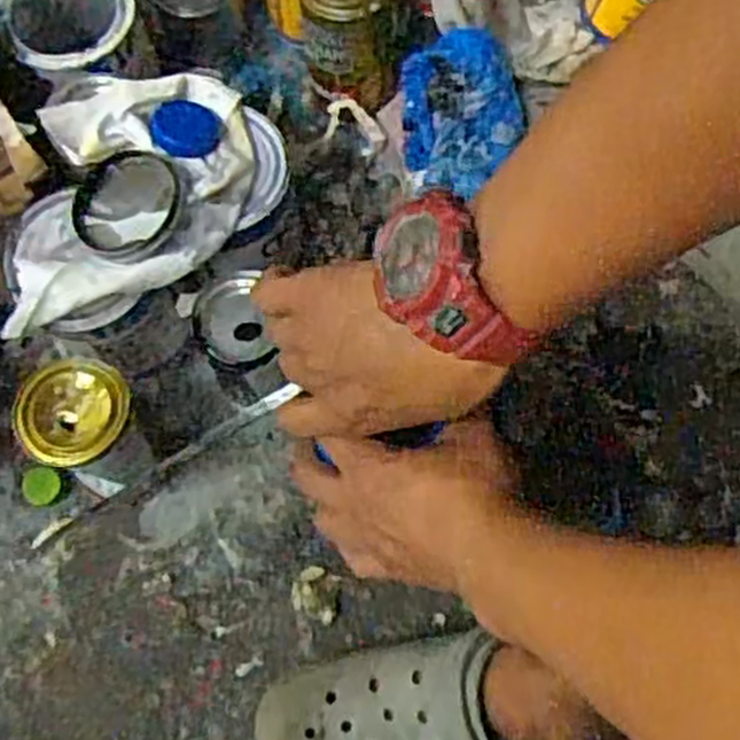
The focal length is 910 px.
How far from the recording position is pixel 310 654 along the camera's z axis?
662 millimetres

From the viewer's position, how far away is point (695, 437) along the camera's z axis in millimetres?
690

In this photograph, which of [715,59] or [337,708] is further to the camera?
[337,708]

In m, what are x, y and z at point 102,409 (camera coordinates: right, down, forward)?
(-0.174, 0.025, 0.602)

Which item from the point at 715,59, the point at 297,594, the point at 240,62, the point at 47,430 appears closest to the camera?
the point at 715,59

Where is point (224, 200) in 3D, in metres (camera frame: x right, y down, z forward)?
(-0.099, -0.116, 0.622)

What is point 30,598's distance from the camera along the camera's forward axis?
2.258 feet

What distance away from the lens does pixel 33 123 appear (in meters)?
0.65

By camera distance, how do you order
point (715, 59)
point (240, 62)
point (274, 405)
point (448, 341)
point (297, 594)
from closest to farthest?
point (715, 59) → point (448, 341) → point (274, 405) → point (297, 594) → point (240, 62)

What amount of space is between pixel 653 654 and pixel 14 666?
20.60 inches

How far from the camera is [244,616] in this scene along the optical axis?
67.9cm

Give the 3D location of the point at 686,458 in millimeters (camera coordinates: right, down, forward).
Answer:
(242, 68, 685)

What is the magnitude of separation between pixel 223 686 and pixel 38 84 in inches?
18.46

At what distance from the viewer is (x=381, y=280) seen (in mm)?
372

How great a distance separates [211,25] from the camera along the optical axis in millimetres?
763

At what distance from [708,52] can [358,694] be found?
47.7 cm

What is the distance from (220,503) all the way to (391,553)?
0.25 metres

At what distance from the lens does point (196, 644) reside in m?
0.67

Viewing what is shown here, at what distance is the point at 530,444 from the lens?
0.71 m

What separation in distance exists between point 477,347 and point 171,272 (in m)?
0.31

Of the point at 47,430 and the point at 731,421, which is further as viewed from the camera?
the point at 731,421

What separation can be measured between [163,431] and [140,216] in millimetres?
164

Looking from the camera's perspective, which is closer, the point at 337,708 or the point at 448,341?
the point at 448,341
